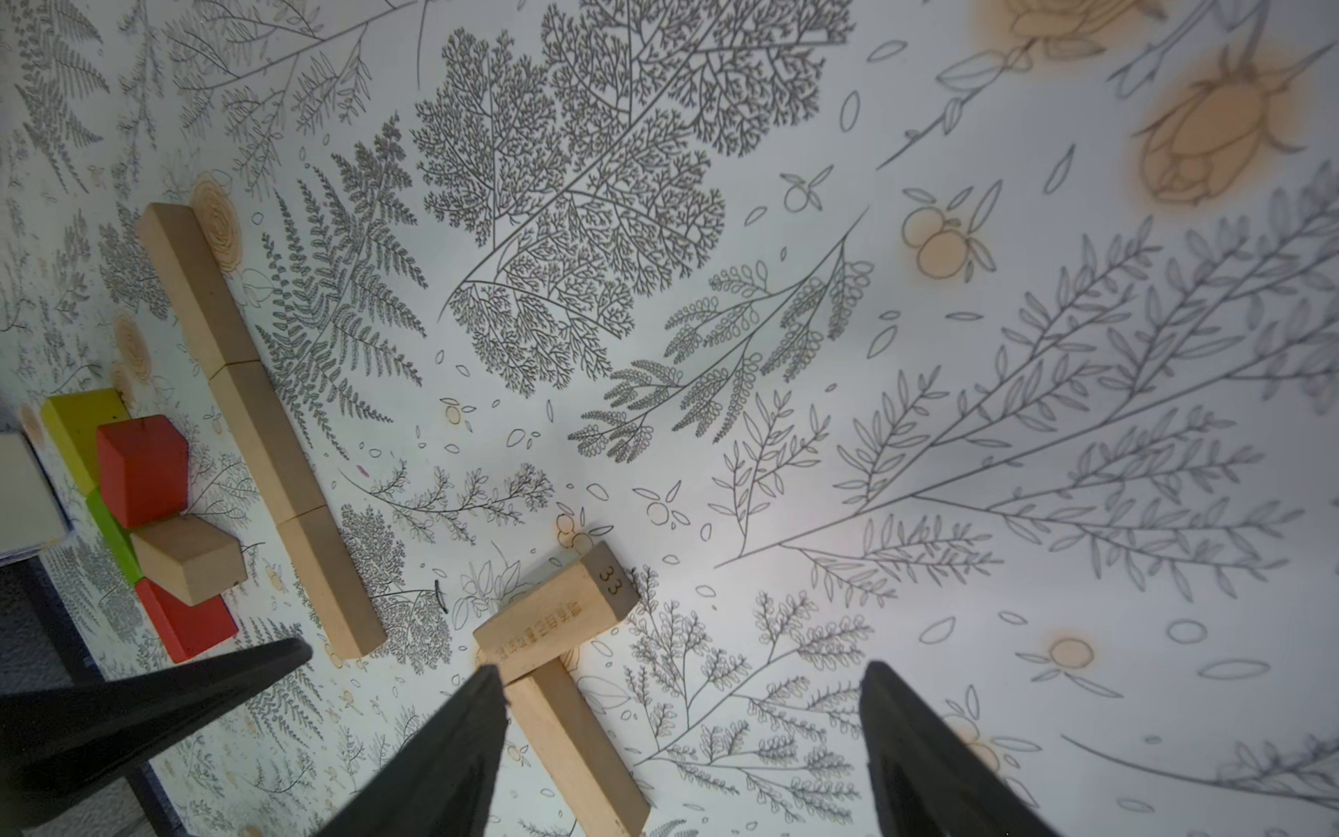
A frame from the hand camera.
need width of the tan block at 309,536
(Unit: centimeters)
About 2.8 centimeters
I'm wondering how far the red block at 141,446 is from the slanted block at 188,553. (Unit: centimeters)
About 6.6 centimeters
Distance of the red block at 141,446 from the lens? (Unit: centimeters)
About 28.2 centimeters
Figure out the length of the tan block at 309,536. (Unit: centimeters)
About 7.4 centimeters
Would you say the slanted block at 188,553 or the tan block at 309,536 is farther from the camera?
The slanted block
